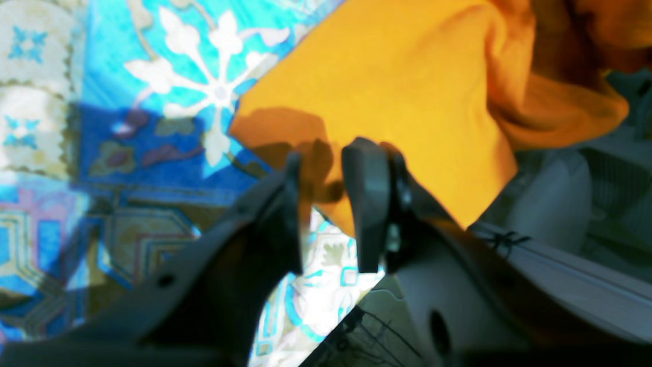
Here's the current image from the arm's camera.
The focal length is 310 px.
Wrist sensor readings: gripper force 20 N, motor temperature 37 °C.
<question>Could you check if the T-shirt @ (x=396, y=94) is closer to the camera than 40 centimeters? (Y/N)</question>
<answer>Y</answer>
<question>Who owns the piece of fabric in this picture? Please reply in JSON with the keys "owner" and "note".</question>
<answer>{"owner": null, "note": "The photo can't show who owns the fabric, so I can't tell."}</answer>
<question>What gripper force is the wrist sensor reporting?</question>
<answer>20 N</answer>
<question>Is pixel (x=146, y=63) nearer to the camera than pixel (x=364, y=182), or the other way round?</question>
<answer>pixel (x=364, y=182)</answer>
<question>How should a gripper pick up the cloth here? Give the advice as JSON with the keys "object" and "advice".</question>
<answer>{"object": "orange cloth", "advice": "Pinch a fold or a loose edge gently, avoid catching the patterned surface underneath, and lift slowly so the cloth doesn't snag."}</answer>
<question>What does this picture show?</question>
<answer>A dark gripper reaches over a piece of orange cloth lying on a colourful patterned surface, with a dim area beyond its edge.</answer>
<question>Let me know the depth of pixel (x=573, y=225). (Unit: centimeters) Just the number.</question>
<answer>104.6</answer>
